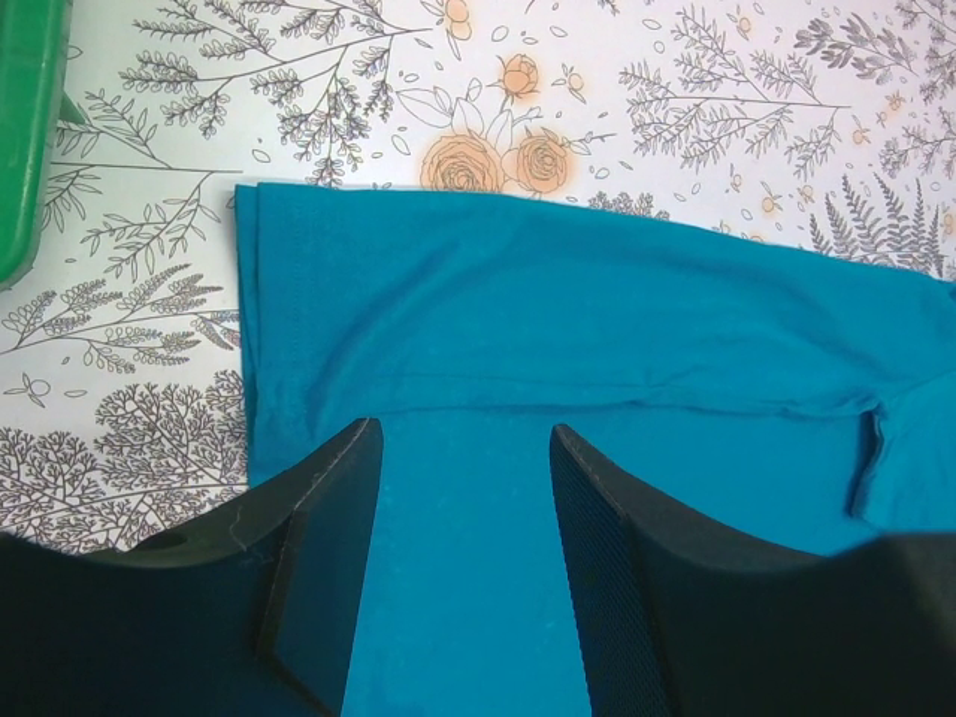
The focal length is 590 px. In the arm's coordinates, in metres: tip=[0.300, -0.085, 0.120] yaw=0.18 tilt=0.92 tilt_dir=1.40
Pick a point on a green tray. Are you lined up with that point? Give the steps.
Green tray: pixel (35, 26)
Spot straight below the gripper: (362, 400)
Offset right in the picture ≈ -0.097 m
Offset up in the picture ≈ 0.101 m
Picture right, in the arm's axes = (cos(yaw), sin(yaw)) = (cos(0.18), sin(0.18)) = (0.984, 0.179)
Picture up, in the arm's axes = (-sin(yaw), cos(yaw)) = (-0.179, 0.984)
Move = offset right · picture right + offset up · picture up = -0.097 · (0.984, 0.179) + 0.101 · (-0.179, 0.984) = (-0.114, 0.082) m
Target = tip + move = (0.300, -0.085) + (-0.114, 0.082) = (0.186, -0.003) m
Distance to move = √((-0.114)² + 0.082²) = 0.140 m
Lined up (within 0.02 m)? 0.140 ≥ 0.02, so no
